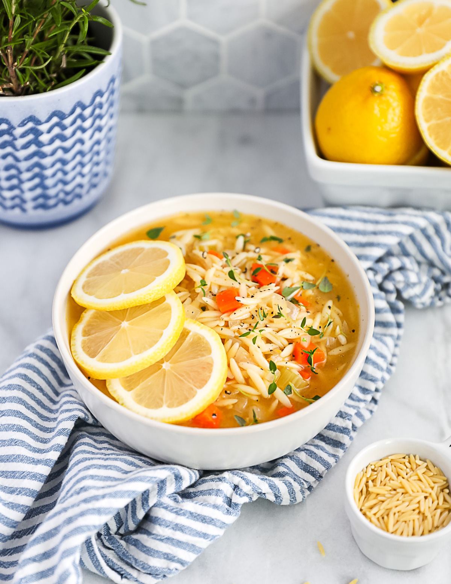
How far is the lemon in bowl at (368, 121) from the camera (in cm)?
78.6
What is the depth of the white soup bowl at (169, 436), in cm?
69.1
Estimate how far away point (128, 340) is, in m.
0.706
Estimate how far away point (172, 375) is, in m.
0.693
